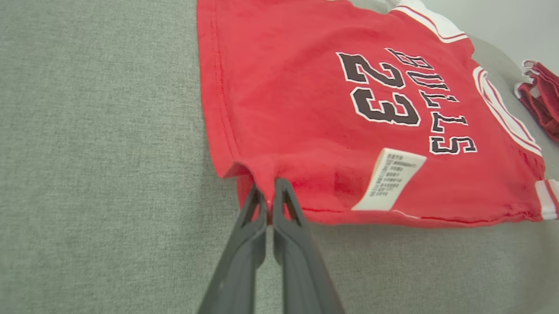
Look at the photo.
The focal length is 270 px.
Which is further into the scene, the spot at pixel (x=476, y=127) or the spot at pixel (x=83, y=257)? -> the spot at pixel (x=476, y=127)
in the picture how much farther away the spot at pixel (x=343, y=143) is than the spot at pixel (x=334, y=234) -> 3.0 cm
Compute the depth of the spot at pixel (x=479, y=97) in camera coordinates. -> 34.3 cm
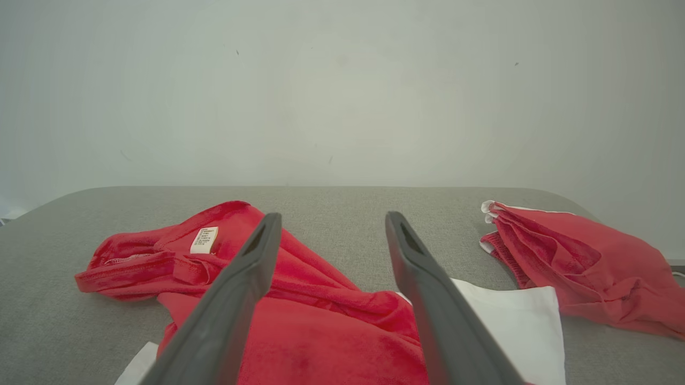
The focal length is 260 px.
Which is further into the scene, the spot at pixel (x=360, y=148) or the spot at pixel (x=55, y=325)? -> the spot at pixel (x=360, y=148)
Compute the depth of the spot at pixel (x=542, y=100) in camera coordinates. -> 50.0 cm
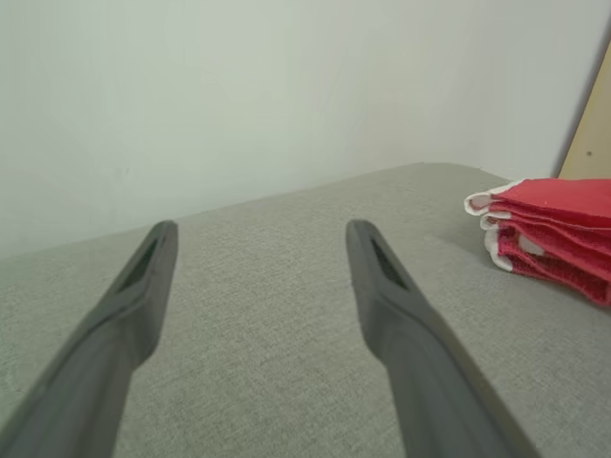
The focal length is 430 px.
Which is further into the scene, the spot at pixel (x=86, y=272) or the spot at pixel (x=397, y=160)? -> the spot at pixel (x=397, y=160)
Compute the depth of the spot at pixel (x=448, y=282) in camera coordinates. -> 31.1 cm
